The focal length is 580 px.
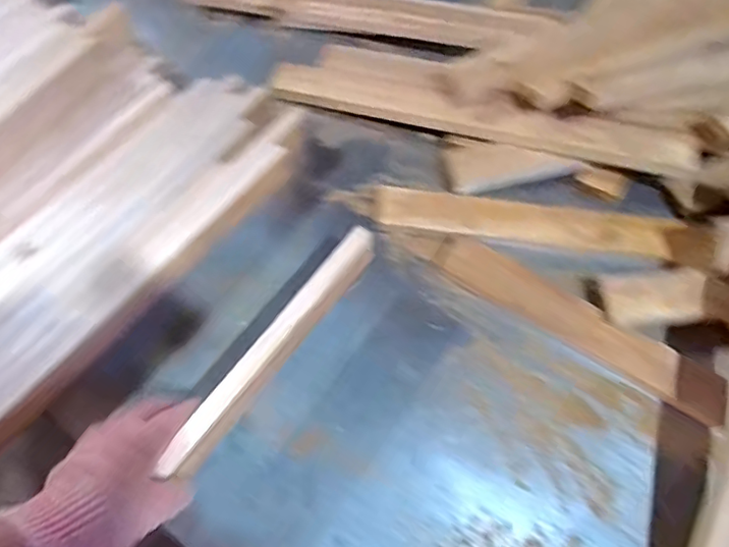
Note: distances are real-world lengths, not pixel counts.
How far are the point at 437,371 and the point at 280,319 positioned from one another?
0.189 metres

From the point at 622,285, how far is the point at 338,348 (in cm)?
31.5

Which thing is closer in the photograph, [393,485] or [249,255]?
[393,485]

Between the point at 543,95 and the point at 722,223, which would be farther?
the point at 543,95

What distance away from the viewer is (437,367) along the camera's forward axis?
616 mm

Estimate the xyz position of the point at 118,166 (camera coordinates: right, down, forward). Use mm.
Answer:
(-279, -121, 648)

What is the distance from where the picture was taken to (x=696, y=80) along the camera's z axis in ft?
2.231

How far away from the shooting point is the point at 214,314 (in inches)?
24.36

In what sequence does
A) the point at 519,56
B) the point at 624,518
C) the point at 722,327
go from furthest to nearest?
1. the point at 519,56
2. the point at 722,327
3. the point at 624,518

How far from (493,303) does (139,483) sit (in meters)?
0.392

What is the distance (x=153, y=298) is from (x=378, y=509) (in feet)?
1.053

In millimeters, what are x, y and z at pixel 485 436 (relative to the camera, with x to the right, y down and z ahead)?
(122, 165, 589)

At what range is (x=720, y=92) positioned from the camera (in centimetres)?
67.6

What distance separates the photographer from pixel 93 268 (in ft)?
1.948

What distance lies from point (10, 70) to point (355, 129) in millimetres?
433

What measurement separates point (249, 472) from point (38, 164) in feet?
1.353

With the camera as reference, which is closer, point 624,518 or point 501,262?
point 624,518

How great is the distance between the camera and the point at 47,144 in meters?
0.651

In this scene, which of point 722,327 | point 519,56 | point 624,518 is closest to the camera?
point 624,518

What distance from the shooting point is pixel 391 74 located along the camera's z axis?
2.422 feet

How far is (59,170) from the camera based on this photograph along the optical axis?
2.097 ft

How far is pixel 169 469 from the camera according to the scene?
46.3 cm

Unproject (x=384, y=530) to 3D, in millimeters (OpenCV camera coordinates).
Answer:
(19, 249, 560)
